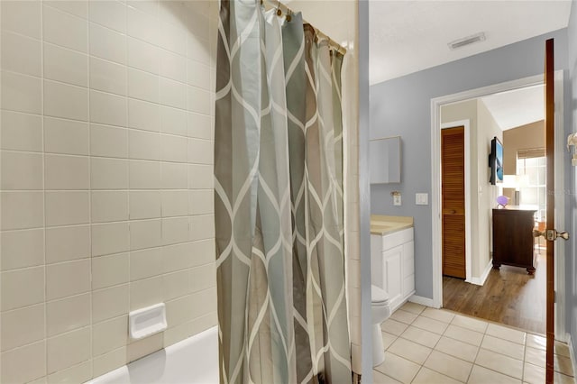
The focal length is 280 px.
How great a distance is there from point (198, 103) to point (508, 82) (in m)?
2.60

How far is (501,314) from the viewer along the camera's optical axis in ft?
8.65

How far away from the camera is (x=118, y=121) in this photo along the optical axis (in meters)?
1.06

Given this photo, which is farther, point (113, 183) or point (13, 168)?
point (113, 183)

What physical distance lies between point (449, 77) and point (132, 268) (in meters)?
3.07

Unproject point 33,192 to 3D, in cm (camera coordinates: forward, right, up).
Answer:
(88, -81, 0)

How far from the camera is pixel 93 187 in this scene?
100cm

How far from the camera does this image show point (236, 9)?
886 millimetres

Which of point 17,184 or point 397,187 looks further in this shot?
point 397,187

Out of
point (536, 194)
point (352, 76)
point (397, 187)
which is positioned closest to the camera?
point (352, 76)

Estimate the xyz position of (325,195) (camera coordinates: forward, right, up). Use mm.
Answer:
(1196, 162, -14)

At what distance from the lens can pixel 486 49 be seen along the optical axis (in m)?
2.47

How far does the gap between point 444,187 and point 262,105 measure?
3.63 meters

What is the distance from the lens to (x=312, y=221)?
3.86ft

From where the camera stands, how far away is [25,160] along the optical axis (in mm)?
869

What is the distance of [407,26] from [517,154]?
4.79m

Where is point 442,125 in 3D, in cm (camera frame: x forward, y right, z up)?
(375, 208, 90)

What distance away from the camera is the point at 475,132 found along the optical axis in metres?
3.45

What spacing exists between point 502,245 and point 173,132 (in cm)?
473

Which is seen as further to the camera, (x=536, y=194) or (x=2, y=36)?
(x=536, y=194)

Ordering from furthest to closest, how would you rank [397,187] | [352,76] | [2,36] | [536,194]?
1. [536,194]
2. [397,187]
3. [352,76]
4. [2,36]

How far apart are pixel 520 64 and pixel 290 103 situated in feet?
7.94

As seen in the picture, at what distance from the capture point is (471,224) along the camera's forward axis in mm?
3523
